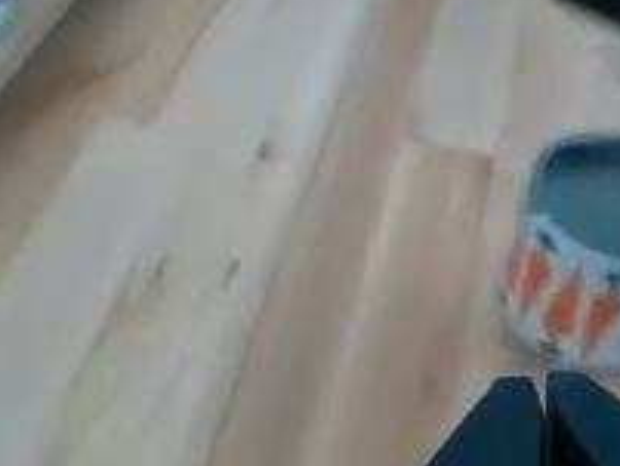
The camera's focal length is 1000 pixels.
What's the camera's distance to the spot at column 618, row 303, in mm?
343
From this vantage point, how far off is the spot at column 208, row 75, in mm?
497
Which one is less deep in the scene, the spot at column 368, row 421 or the spot at column 53, row 50?
spot at column 368, row 421
